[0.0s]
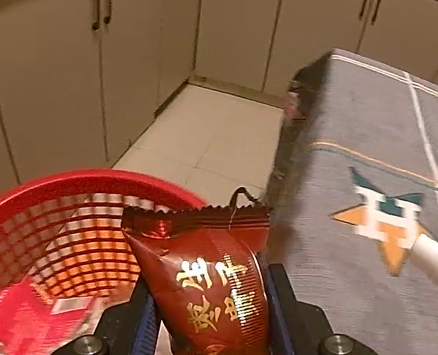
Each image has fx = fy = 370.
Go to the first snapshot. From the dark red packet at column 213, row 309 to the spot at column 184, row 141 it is one hundred forty-two centimetres.
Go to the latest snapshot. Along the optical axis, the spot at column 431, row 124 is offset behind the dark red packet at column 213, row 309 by thirty-one centimetres.
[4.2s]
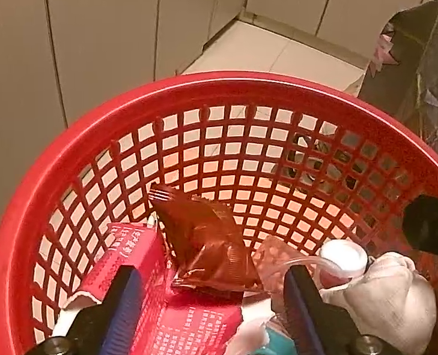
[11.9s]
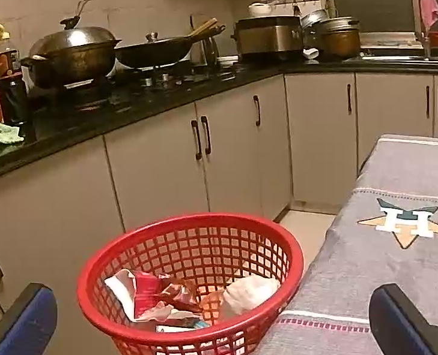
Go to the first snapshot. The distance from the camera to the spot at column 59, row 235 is twenty-seven centimetres.
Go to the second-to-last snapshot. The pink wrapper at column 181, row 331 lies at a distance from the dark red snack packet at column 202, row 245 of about four centimetres.
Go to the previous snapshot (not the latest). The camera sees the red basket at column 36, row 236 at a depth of twelve centimetres.
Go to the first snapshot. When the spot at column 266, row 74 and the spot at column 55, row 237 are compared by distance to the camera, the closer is the spot at column 55, row 237.
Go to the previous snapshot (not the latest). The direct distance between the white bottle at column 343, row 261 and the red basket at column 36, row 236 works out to sixteen centimetres.
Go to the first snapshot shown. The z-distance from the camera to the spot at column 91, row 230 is twenty-eight centimetres.
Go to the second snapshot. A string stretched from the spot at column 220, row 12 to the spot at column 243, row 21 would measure thirty-one centimetres.
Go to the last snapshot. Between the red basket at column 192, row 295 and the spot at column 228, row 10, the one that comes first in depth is the red basket at column 192, row 295.
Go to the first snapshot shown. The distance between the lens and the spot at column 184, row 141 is one hundred fifty centimetres.
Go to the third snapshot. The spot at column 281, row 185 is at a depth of one hundred eighty-two centimetres.
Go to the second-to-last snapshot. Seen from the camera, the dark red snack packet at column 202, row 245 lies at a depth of seventeen centimetres.
